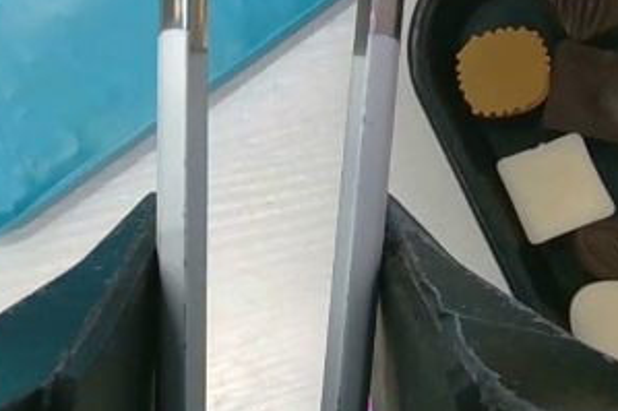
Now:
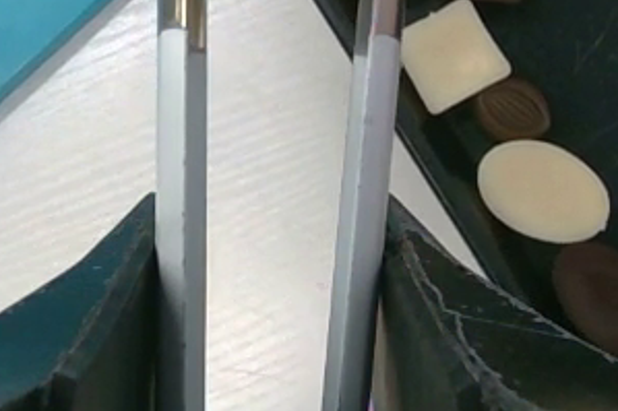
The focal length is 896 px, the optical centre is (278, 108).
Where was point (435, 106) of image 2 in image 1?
[534, 235]
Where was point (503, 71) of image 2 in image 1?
[607, 210]
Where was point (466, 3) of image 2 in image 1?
[576, 138]
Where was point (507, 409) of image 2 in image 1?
on the gripper
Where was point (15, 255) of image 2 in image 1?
hidden
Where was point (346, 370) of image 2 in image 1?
on the gripper
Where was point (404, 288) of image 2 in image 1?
on the gripper
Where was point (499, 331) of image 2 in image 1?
on the gripper
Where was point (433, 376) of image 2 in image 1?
on the gripper
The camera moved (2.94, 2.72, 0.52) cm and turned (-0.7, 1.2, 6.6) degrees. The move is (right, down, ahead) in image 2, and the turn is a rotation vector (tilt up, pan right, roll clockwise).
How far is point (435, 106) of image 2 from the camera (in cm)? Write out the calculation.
In image 1: (534, 235)
Lens distortion: small
With the camera's turn undone = (534, 235) rotated by (0.7, -1.2, -6.6) degrees = (526, 194)
Disparity in x = 526 − 435 = 91 px
Pixels from centre = 526 − 278 = 248 px
Depth = (focal length × move right − pixels from centre × move ahead) ÷ disparity = (896 × 2.94 − 248 × 0.52) ÷ 91 = (2634.24 − 128.96) ÷ 91 = 2505.28 ÷ 91 = 27.5 cm
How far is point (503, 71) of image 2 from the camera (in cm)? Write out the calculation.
In image 1: (607, 210)
Lens distortion: small
With the camera's turn undone = (607, 210) rotated by (0.7, -1.2, -6.6) degrees = (594, 161)
Disparity in x = 594 − 503 = 91 px
Pixels from centre = 594 − 278 = 316 px
Depth = (focal length × move right − pixels from centre × move ahead) ÷ disparity = (896 × 2.94 − 316 × 0.52) ÷ 91 = (2634.24 − 164.32) ÷ 91 = 2469.92 ÷ 91 = 27.1 cm
